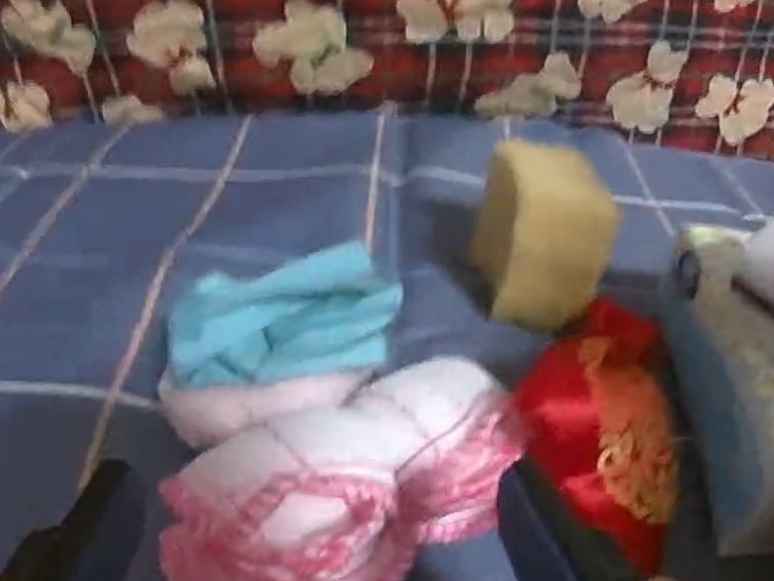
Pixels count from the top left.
Is the teal cloth small enough across to fit a 54 mm opening? (Y/N) Y.
Checking: how far is the red satin pouch from my camera right now? About 152 mm.
In the real world, how long is the teal cloth? About 73 mm.
